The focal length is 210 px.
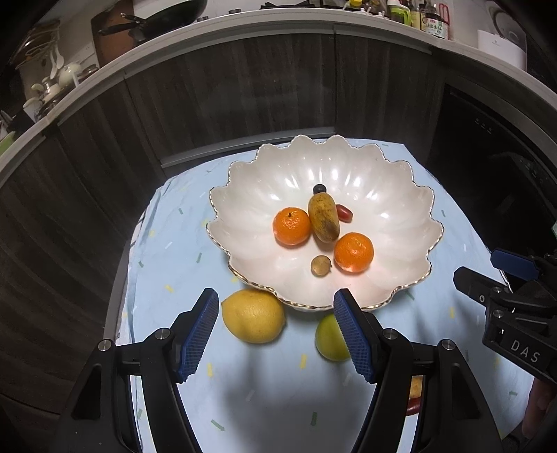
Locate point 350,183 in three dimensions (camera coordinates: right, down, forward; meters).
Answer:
(0.118, -0.087, 0.320)

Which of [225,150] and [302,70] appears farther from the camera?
[225,150]

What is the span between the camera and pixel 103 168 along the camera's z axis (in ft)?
1.821

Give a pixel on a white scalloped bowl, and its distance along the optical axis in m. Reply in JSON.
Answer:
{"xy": [389, 194], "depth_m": 0.280}

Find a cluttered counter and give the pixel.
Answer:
[348,13]

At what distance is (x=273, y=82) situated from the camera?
1.538 ft

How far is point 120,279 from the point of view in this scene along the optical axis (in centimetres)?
77.9

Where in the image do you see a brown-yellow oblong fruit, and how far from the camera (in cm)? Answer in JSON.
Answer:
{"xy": [323, 217], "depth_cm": 23.0}

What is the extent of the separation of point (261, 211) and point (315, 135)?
438 millimetres

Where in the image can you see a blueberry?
[319, 189]

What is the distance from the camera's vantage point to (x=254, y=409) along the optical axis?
15.8 cm

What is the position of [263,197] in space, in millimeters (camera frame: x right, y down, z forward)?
(-20, -61, 314)

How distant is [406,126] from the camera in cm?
58.7

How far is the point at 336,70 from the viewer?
1.459 feet

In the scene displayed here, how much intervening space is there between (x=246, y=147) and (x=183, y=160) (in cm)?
20.8

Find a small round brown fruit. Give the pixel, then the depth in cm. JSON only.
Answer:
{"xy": [320, 265], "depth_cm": 22.7}

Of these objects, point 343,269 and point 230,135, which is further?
point 230,135

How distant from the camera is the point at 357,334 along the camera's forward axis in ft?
0.257

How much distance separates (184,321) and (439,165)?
34.85 inches

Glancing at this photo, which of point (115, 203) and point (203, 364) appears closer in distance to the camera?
point (203, 364)

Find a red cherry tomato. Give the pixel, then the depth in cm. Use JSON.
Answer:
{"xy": [344, 212], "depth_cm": 27.7}

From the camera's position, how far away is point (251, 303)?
0.597 ft

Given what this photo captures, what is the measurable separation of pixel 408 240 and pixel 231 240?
215 millimetres
